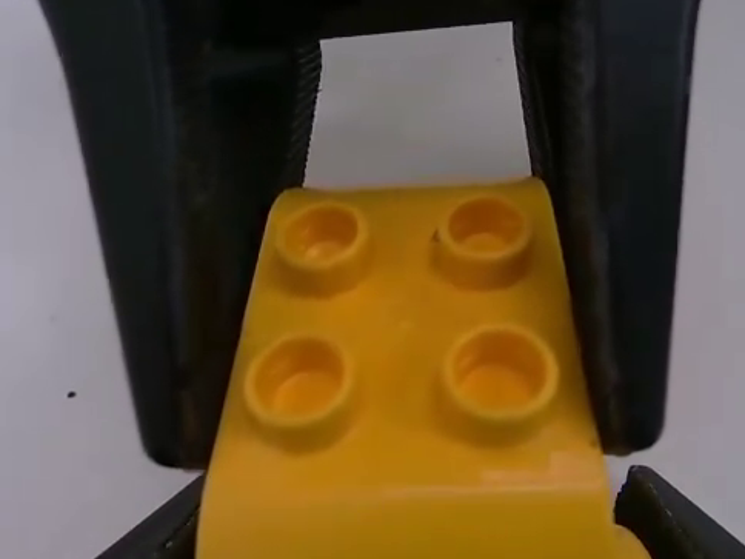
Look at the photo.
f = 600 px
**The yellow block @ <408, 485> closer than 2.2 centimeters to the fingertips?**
no

